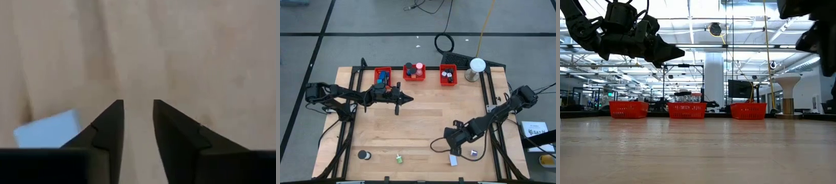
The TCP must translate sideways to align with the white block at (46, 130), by 78 mm left.
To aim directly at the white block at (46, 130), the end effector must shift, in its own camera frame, down.
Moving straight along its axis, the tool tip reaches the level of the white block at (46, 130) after 59 mm.
